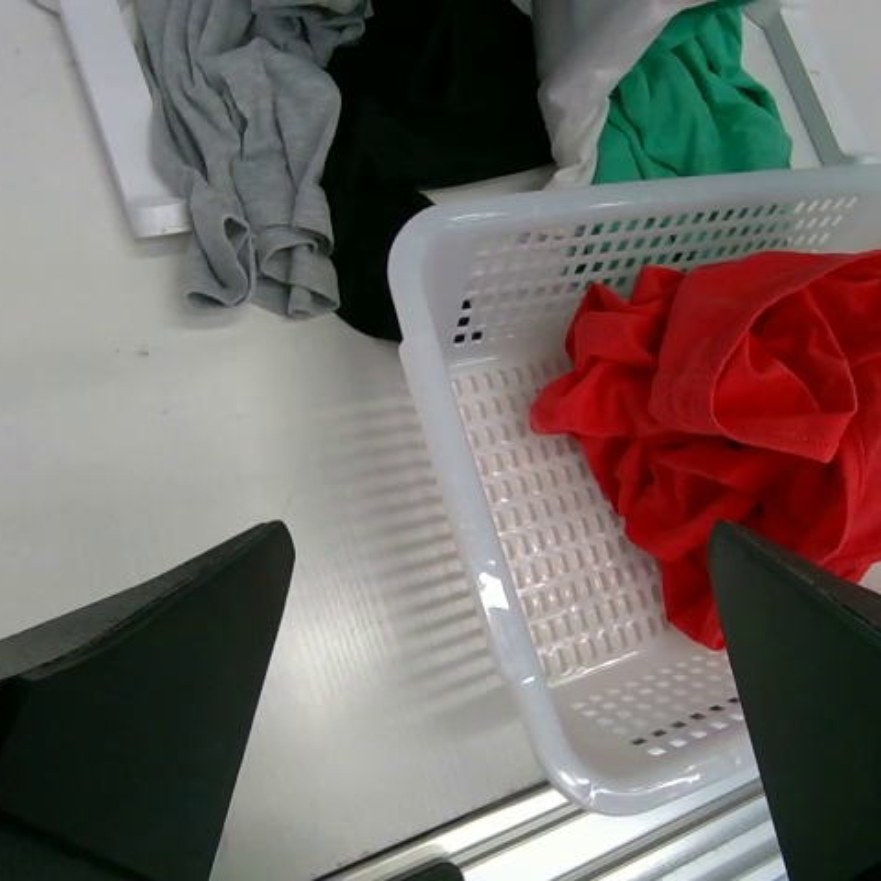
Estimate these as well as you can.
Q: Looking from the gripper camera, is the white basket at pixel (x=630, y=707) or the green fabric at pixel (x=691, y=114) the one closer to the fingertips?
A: the white basket
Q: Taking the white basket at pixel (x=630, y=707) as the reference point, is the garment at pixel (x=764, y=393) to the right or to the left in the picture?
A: right
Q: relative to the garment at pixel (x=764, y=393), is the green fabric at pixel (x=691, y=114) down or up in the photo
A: up
